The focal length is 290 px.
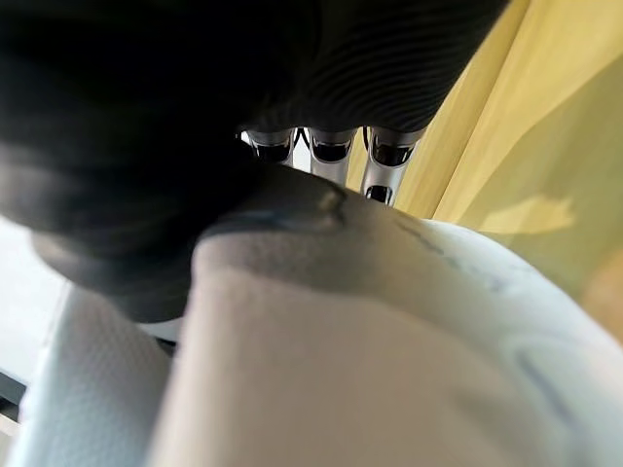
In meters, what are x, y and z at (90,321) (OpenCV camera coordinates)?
(-0.046, 0.017, 0.063)

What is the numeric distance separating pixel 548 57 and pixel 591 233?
76mm

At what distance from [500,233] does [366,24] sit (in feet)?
0.326

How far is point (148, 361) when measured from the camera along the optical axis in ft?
0.202

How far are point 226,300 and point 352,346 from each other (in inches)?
0.96

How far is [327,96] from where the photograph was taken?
63 millimetres

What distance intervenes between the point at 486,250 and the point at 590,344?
1.34 inches

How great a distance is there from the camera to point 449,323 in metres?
0.062

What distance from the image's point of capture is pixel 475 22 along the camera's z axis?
51 mm

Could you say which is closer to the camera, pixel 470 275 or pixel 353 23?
pixel 353 23

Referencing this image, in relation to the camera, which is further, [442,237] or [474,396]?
[442,237]

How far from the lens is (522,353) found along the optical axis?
6.3cm

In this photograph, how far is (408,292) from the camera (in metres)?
0.064

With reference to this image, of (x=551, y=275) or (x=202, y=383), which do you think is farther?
(x=551, y=275)

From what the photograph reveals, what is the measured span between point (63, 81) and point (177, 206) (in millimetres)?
23

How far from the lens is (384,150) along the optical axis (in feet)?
0.326

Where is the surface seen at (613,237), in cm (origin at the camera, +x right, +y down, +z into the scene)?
(8.2, -0.2, 7.6)

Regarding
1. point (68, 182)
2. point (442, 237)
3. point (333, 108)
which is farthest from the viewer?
point (442, 237)

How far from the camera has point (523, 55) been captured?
12.6 cm

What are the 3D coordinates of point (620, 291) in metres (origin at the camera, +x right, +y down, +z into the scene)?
(0.079, 0.012, 0.071)

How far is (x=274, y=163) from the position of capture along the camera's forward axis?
0.080 meters

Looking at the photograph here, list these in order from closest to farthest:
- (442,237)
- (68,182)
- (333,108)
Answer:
(68,182) < (333,108) < (442,237)
